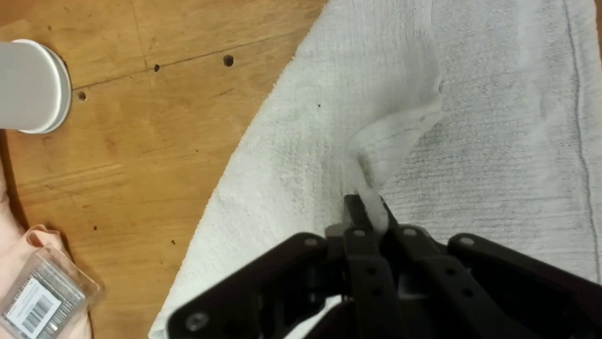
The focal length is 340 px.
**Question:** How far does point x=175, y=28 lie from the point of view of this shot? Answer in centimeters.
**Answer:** 29.3 cm from the camera.

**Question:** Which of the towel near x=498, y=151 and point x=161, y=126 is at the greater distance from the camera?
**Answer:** Point x=161, y=126, it's more distant.

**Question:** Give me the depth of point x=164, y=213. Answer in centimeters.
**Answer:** The depth is 32.7 cm.

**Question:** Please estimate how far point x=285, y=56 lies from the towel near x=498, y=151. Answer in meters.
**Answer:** approx 0.172 m

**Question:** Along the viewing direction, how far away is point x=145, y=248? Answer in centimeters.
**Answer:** 34.1 cm.

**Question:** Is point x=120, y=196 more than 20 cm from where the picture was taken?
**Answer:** Yes

